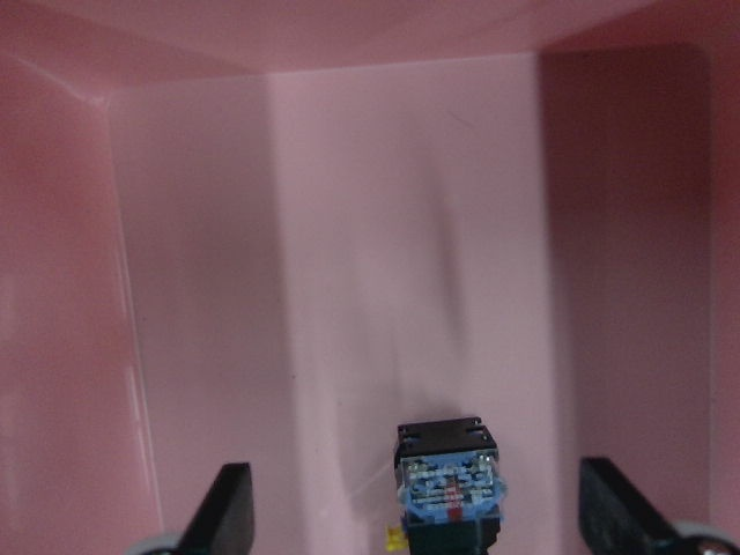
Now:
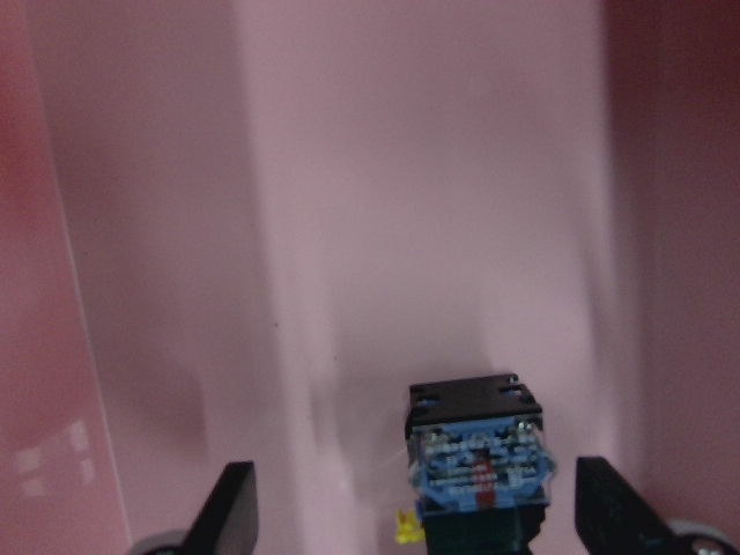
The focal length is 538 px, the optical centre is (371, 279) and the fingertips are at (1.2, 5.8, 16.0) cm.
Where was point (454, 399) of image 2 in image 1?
[432, 437]
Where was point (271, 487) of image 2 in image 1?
[284, 508]
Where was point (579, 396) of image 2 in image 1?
[526, 436]
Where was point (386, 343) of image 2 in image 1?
[380, 393]
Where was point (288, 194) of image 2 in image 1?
[307, 272]
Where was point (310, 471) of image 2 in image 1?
[316, 495]
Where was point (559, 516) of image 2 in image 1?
[511, 527]
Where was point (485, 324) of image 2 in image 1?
[455, 379]
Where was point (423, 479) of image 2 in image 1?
[408, 498]
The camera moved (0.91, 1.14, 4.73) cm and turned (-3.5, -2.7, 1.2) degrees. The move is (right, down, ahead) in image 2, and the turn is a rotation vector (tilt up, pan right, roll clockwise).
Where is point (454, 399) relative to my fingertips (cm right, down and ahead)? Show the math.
In image 1: (432, 437)
Lens distortion: small
Corrected for the turn = (432, 437) rotated by (3.5, 2.7, -1.2) degrees = (460, 401)
Parallax in x = 460 − 454 = 6 px, too small to triangulate
Depth ≈ 14.5 cm
Right of the camera = (x − centre x) × depth / focal length = (454 − 371) × 14.5 / 538 = 2.2 cm
Down from the camera = (y − centre y) × depth / focal length = (399 − 279) × 14.5 / 538 = 3.2 cm
Offset = (right, down, depth) − fingertips = (2.2, 3.2, 14.5) − (1.2, 5.8, 16.0) = (1.0, -2.6, -1.5) cm
If I closed now, would that point be between the fingertips? no
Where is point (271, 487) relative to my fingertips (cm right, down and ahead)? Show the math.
In image 1: (284, 508)
Lens distortion: small
Corrected for the turn = (284, 508) rotated by (3.5, 2.7, -1.2) degrees = (316, 470)
Parallax in x = 316 − 271 = 45 px
Pixels from centre = 316 − 371 = -55 px
Depth = (focal length × move right − pixels from centre × move ahead) / parallax = (538 × 0.91 − (-55) × 4.73) / 45 = (489.58 − (-260.15)) / 45 = 749.73 / 45 = 16.7 cm
Right of the camera = (x − centre x) × depth / focal length = (271 − 371) × 16.7 / 538 = -3.1 cm
Down from the camera = (y − centre y) × depth / focal length = (487 − 279) × 16.7 / 538 = 6.5 cm
Offset = (right, down, depth) − fingertips = (-3.1, 6.5, 16.7) − (1.2, 5.8, 16.0) = (-4.3, 0.7, 0.7) cm
If I closed now, would that point be between the fingertips? maybe
